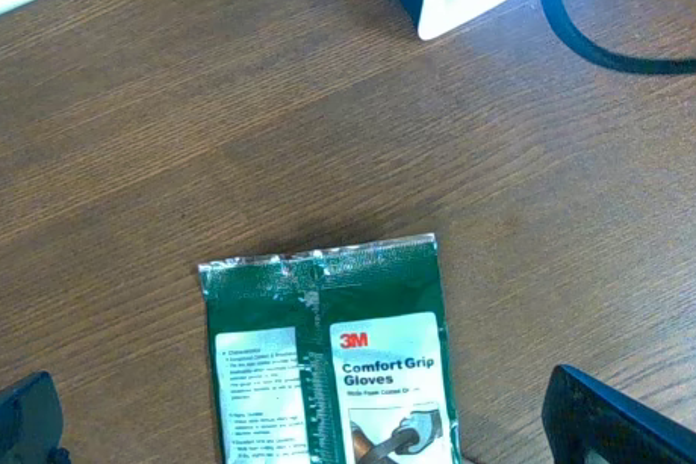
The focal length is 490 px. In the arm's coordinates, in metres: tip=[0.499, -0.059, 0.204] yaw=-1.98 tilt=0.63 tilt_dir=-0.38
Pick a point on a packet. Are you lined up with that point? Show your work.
Packet: pixel (326, 318)
Going straight down, the gripper lands at: (309, 338)
Offset right in the image ≈ 0.009 m
Offset up in the image ≈ 0.012 m
Image right, in the arm's axes = (cos(yaw), sin(yaw)) = (cos(-1.98), sin(-1.98)) = (-0.398, -0.917)
Image up, in the arm's axes = (-sin(yaw), cos(yaw)) = (0.917, -0.398)
Move = offset right × image right + offset up × image up = 0.009 × (-0.398, -0.917) + 0.012 × (0.917, -0.398) = (0.007, -0.013) m
Target = tip + move = (0.499, -0.059) + (0.007, -0.013) = (0.506, -0.072) m
Length of the move = √(0.007² + (-0.013)²) = 0.015 m
Lined up (within 0.02 m)? 0.015 < 0.02, so yes
